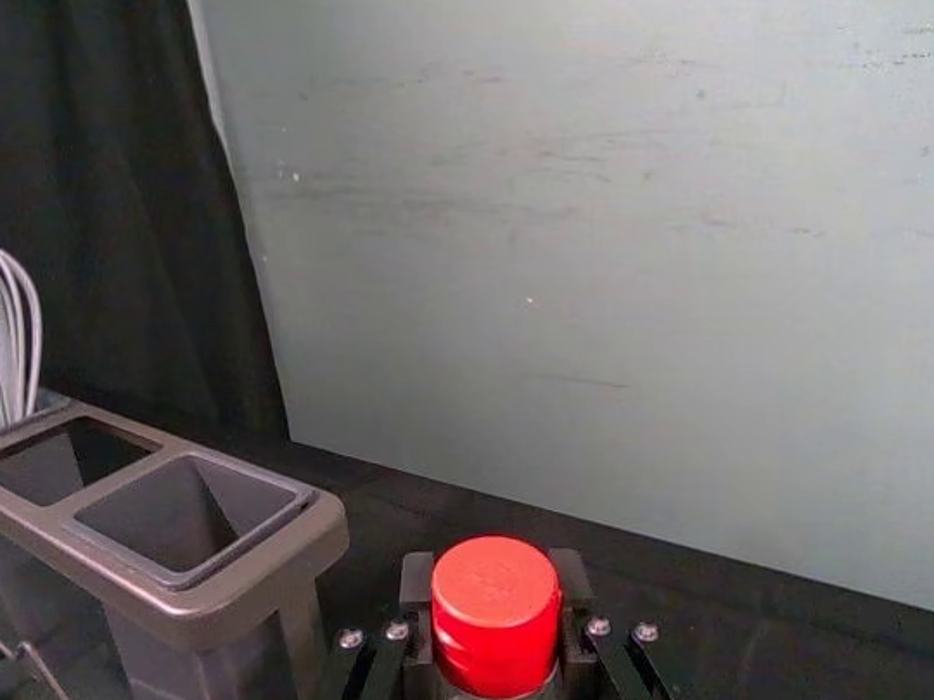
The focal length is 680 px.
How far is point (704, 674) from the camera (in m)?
0.326
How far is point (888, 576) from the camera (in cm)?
65.9
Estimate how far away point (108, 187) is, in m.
0.855
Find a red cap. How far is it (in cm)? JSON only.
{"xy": [493, 585], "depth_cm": 12.0}
